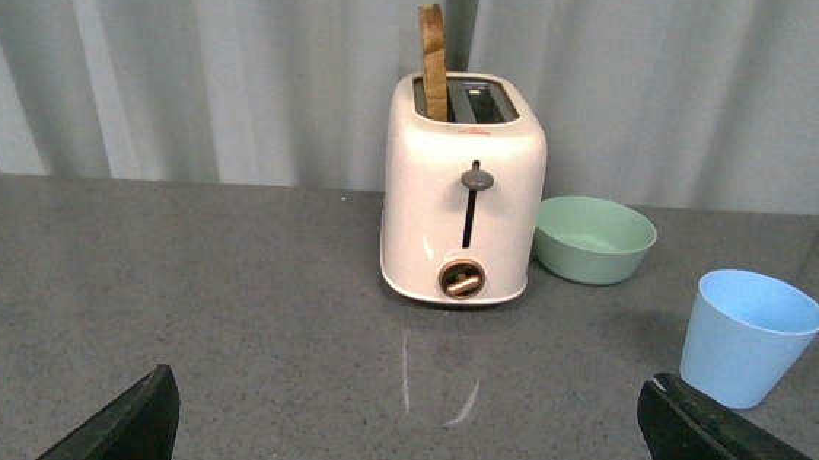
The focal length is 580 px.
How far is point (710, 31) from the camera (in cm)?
62.0
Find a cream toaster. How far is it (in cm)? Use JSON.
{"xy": [464, 176], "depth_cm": 43.8}
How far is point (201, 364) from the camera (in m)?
0.463
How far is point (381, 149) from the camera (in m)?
0.707
